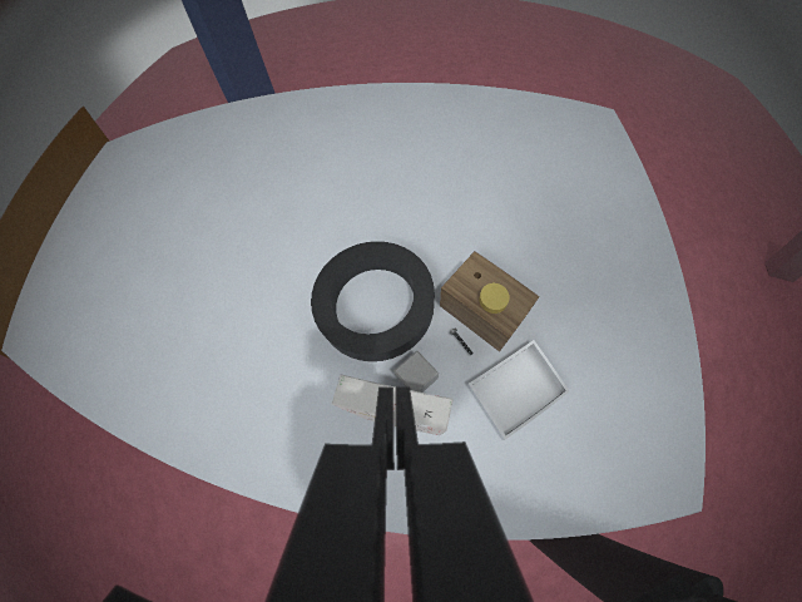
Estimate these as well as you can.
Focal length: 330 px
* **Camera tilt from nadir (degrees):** 25
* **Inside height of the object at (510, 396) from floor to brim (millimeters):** 8
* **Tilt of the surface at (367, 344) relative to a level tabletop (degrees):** 0
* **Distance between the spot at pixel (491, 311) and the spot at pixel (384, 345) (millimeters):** 92
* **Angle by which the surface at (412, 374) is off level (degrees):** 0
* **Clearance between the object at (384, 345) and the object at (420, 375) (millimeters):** 10
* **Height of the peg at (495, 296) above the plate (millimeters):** 7
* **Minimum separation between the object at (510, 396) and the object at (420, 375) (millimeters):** 26
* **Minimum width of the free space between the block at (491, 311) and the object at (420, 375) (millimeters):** 51
